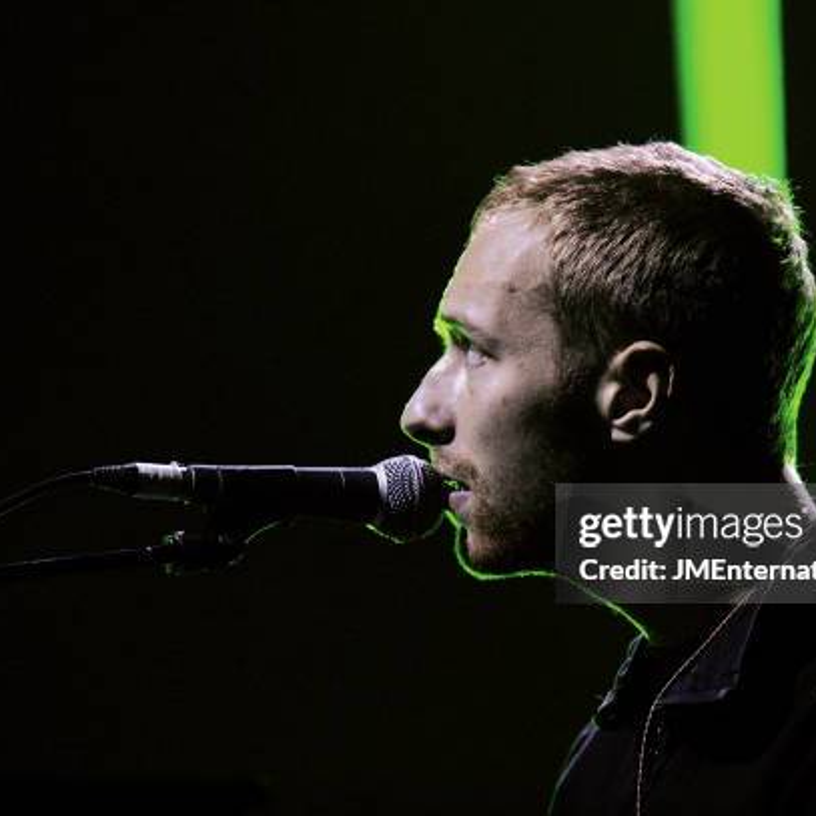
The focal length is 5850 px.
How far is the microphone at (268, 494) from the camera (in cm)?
353.0
